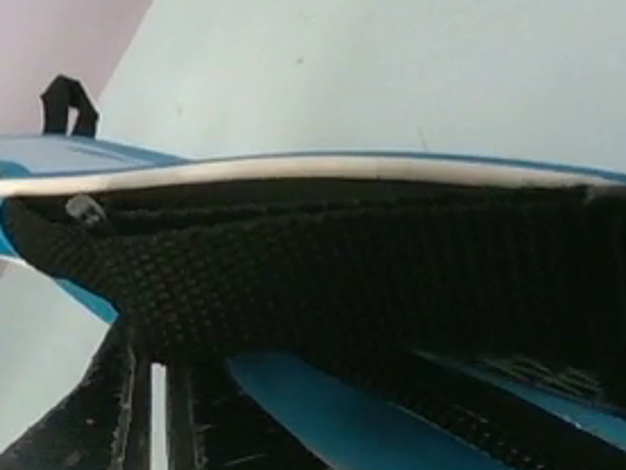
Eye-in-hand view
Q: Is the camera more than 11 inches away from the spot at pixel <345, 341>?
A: No.
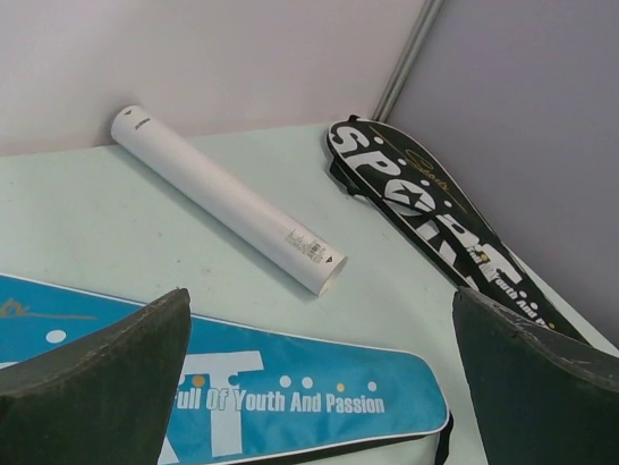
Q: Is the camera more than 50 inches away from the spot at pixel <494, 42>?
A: No.
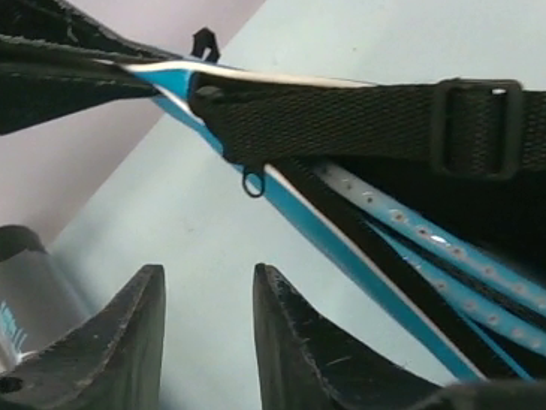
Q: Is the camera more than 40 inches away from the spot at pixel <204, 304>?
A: No.
